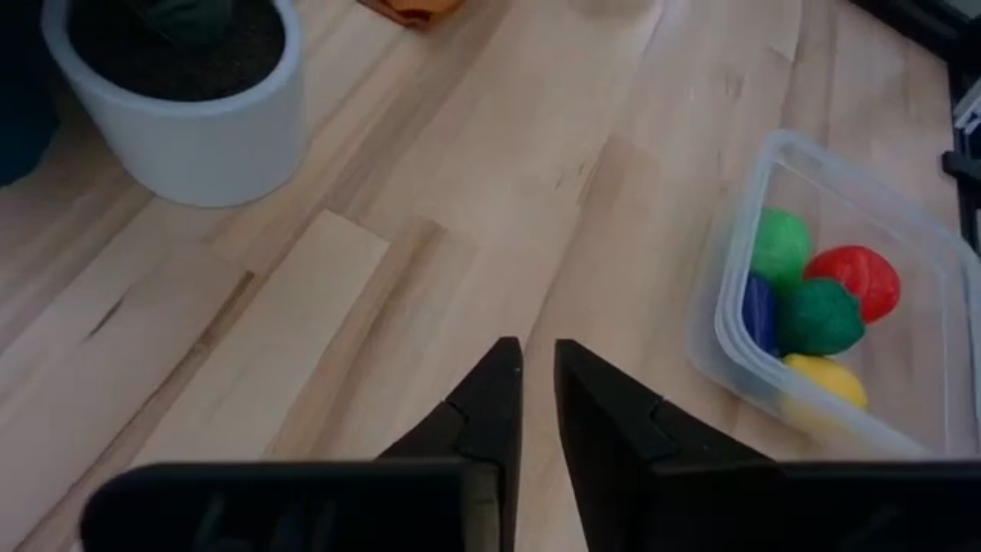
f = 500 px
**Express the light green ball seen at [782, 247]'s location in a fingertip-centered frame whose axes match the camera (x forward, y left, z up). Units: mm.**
(193, -167, 40)

